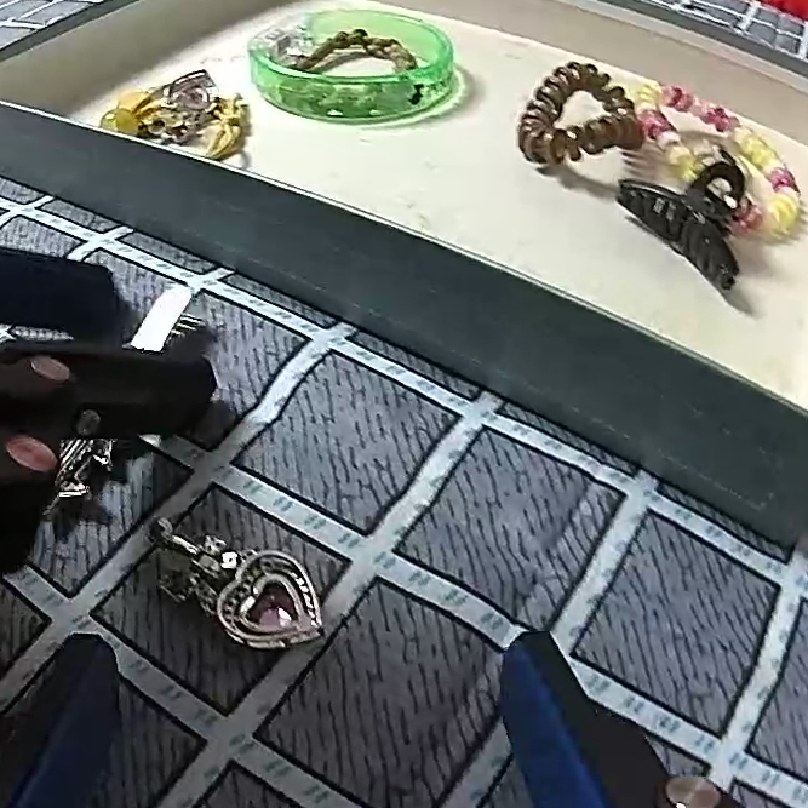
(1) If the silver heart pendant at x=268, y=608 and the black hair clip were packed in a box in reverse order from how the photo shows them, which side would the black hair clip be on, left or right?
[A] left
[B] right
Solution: [A]
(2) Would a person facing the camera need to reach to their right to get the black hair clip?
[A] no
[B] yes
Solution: [A]
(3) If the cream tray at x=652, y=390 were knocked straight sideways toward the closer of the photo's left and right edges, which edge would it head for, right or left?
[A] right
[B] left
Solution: [A]
